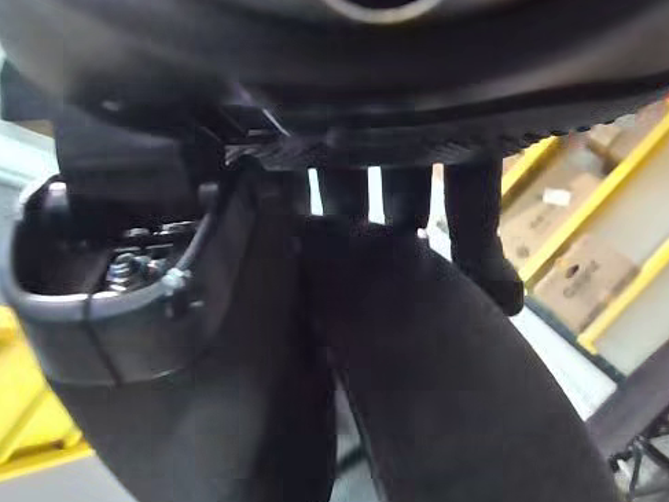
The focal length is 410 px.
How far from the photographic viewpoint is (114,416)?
6.1cm

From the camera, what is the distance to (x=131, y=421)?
6.2cm

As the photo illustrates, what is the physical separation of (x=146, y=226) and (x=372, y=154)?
0.042 m

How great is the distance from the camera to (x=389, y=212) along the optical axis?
14.1 cm

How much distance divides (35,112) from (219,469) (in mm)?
62

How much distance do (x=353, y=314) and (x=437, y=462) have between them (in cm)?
2.8

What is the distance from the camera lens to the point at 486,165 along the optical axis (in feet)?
0.396

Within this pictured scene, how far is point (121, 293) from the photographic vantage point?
5.2cm

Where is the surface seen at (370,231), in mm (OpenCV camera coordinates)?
(8, -4, 96)

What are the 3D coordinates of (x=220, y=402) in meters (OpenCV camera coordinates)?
(-0.017, 0.022, 0.062)

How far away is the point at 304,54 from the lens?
51mm

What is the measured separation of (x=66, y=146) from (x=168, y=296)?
0.029 metres

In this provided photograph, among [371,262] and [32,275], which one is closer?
[32,275]

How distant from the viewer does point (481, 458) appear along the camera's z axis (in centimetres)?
6.5

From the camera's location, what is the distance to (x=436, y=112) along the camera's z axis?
2.30 inches

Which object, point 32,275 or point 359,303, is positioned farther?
point 359,303

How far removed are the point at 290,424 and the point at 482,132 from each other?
0.057 m

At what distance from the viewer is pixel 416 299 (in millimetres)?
83

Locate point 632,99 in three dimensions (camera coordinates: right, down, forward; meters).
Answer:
(0.043, -0.022, 0.059)

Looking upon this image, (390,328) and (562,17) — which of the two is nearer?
(562,17)
